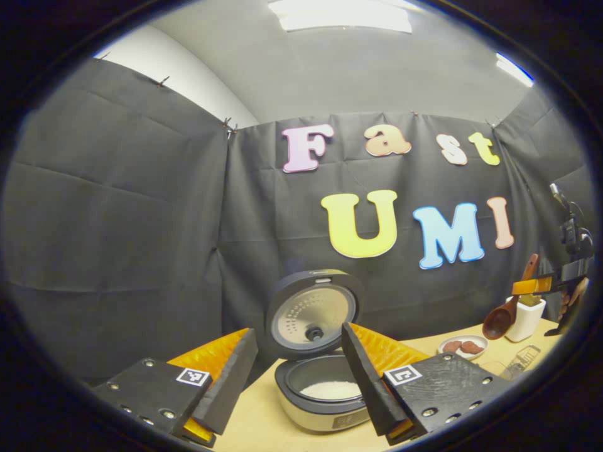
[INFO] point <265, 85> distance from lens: 2.056 m
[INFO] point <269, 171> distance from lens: 1.028 m
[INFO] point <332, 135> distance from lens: 1.028 m
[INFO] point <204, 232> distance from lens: 0.873 m
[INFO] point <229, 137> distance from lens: 1.173 m
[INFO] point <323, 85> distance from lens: 2.047 m
